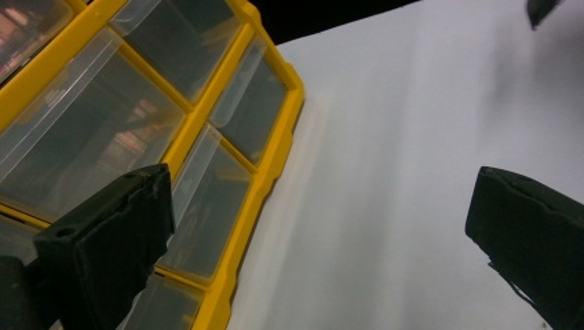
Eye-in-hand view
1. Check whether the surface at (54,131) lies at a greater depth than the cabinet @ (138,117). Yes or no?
no
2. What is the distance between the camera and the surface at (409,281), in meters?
I'd estimate 0.207 m.
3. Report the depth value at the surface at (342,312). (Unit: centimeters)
Looks like 21.6 cm.
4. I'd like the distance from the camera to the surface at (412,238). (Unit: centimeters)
Around 22.2 cm.
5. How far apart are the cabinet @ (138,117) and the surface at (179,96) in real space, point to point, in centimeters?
That's roughly 3.8 cm.
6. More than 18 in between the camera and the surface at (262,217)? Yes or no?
no
